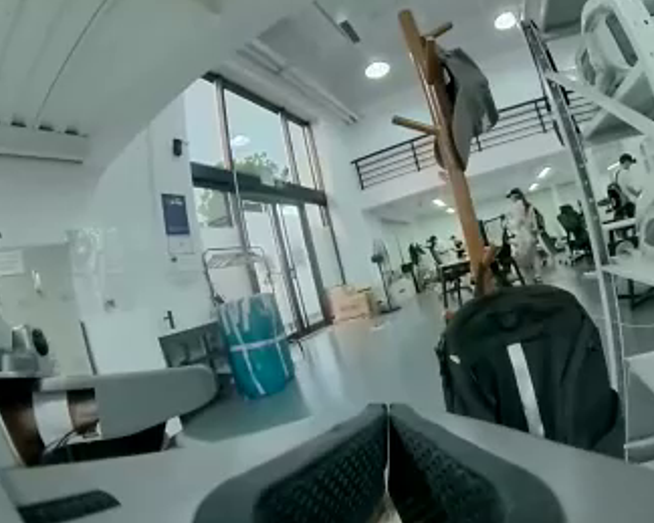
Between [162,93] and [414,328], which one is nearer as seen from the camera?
[162,93]

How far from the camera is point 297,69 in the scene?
192.03 inches

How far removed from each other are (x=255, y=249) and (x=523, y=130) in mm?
5480

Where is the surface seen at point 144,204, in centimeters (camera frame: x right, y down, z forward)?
(-189.3, -56.5, 298.9)

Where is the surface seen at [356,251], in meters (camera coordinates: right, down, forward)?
(0.617, -0.214, 6.489)

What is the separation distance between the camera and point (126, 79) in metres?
1.809

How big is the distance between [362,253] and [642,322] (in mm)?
5240

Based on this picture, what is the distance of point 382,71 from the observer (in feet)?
17.644

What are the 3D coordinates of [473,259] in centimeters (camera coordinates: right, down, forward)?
(26.8, -0.3, 51.7)

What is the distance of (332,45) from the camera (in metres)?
4.677

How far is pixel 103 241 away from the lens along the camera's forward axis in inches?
89.76

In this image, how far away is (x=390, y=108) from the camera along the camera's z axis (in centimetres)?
623.3

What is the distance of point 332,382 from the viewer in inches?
106.31

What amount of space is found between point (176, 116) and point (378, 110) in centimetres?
452.2

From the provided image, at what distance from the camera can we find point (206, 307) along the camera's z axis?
133.69 inches

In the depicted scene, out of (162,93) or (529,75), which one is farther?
(529,75)

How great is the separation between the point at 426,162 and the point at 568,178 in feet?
9.616

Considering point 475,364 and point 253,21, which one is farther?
point 253,21

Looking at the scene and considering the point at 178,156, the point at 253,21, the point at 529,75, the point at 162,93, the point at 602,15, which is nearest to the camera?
the point at 602,15

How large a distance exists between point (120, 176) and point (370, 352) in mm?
3181

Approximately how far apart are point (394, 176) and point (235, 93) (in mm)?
3554

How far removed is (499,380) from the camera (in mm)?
431

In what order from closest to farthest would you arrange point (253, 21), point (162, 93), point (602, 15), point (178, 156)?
point (602, 15)
point (253, 21)
point (162, 93)
point (178, 156)
